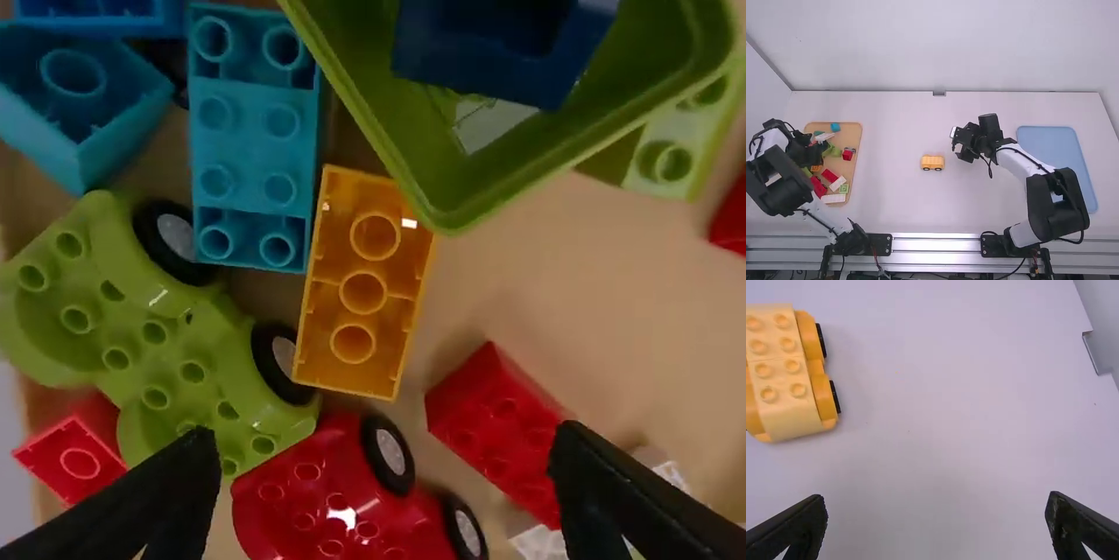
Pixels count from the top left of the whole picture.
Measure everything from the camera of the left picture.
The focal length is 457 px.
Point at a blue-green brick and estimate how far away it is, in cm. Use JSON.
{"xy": [253, 140], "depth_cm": 11.5}
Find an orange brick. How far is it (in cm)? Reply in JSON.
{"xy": [362, 284], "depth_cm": 13.3}
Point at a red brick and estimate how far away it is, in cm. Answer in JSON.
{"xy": [497, 429], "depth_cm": 15.0}
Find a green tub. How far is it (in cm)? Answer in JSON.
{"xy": [455, 198], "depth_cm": 10.0}
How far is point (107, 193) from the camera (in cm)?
12.2
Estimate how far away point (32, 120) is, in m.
0.109
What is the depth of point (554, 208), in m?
0.142
